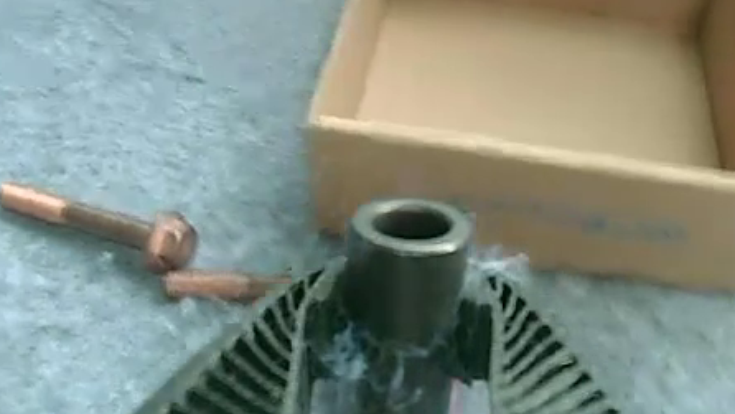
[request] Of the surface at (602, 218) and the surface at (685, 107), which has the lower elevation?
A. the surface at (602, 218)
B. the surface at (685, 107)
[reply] B.
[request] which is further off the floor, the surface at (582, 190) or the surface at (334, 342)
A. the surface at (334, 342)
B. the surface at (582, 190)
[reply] A.
